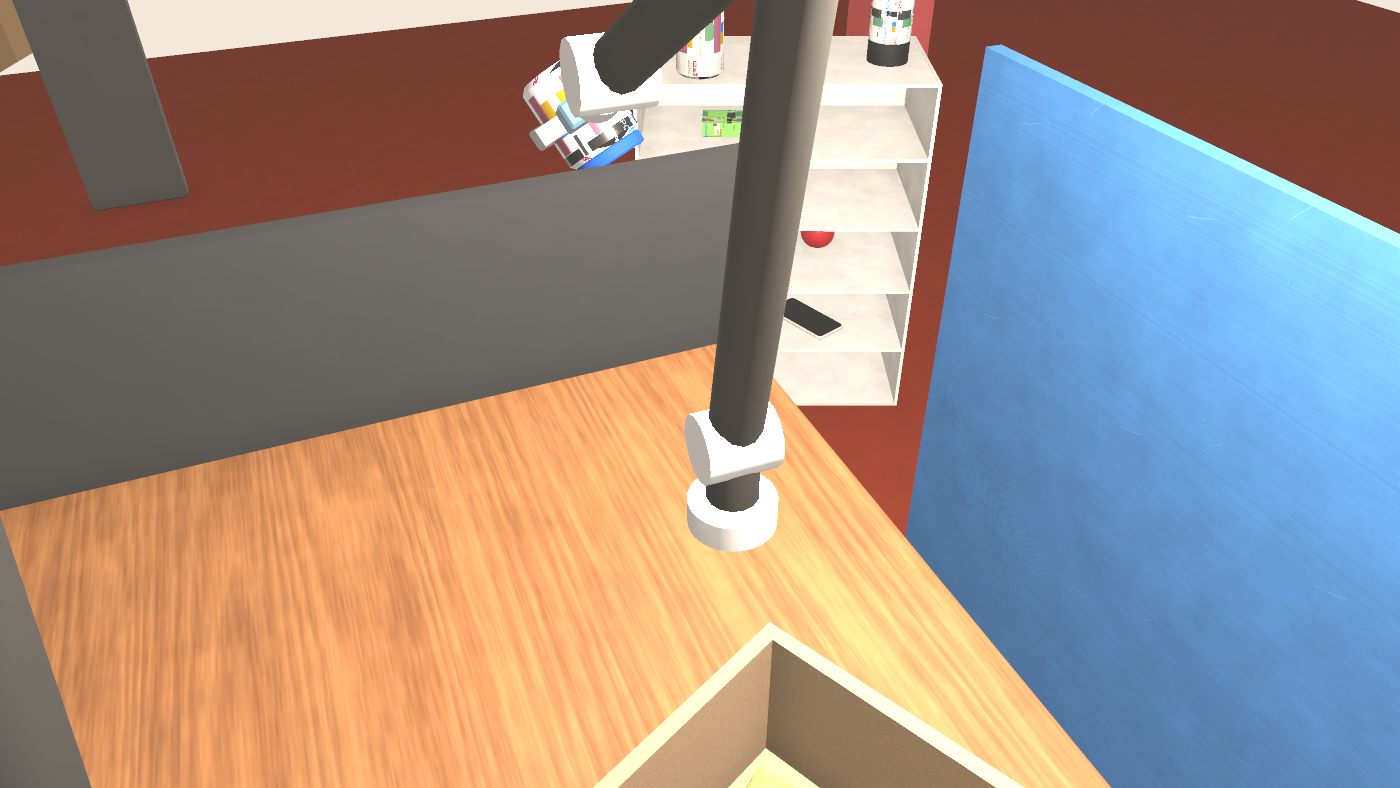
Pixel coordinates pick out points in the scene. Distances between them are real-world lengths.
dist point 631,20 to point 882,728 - 50 cm
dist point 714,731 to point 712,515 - 25 cm
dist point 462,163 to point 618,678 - 271 cm
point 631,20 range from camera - 70 cm
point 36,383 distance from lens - 88 cm
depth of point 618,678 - 77 cm
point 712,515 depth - 87 cm
